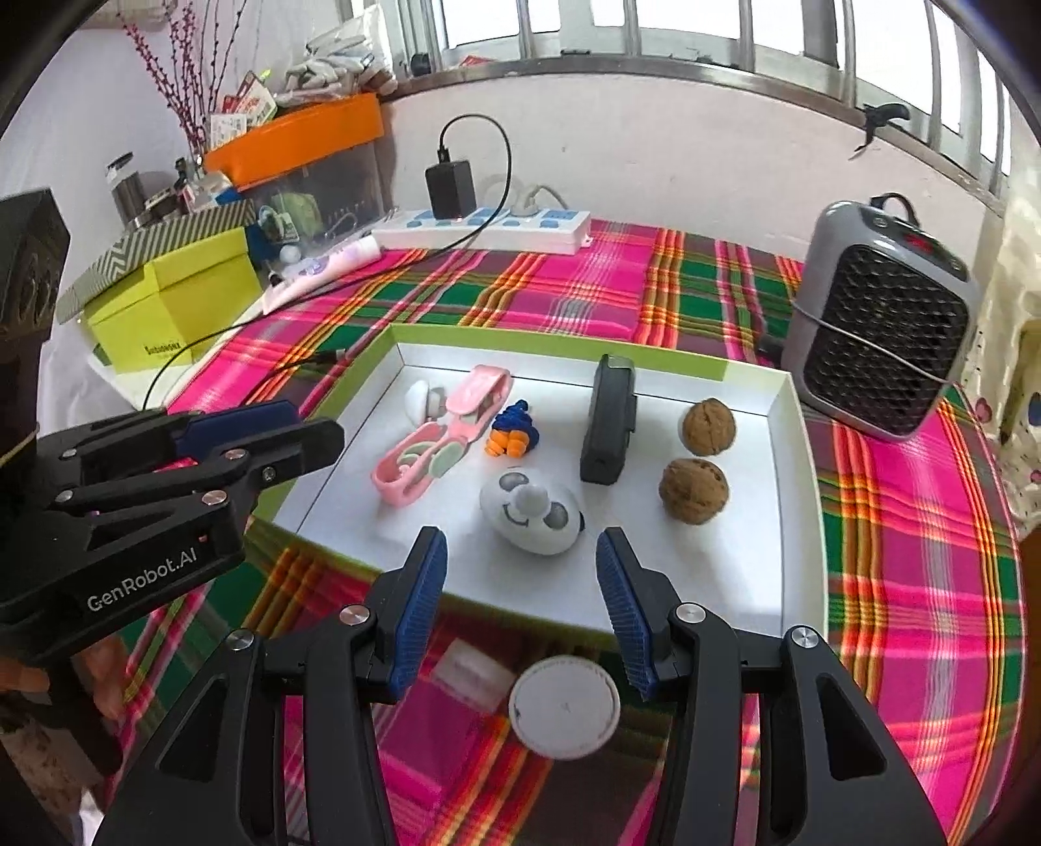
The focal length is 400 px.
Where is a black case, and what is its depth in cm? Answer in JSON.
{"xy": [608, 423], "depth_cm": 17.8}
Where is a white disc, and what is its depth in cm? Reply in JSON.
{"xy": [564, 705], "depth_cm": 10.1}
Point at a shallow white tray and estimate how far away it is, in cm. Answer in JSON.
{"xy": [784, 416], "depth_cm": 17.7}
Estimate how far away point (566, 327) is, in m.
0.277
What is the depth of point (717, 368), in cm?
19.2
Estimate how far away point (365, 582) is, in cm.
16.4
